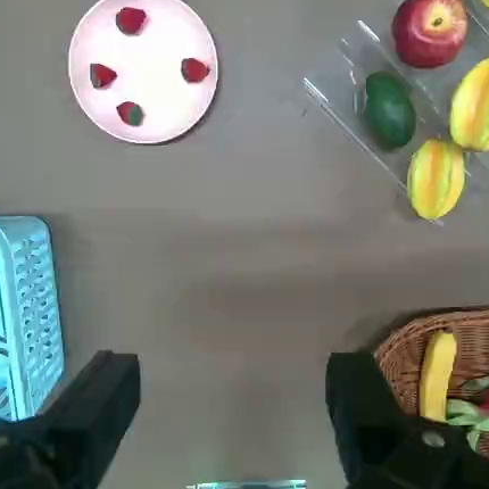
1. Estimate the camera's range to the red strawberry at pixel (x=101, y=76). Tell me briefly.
Depth: 0.585 m.
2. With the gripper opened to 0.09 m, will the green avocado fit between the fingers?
yes
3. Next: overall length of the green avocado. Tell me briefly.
close to 0.097 m
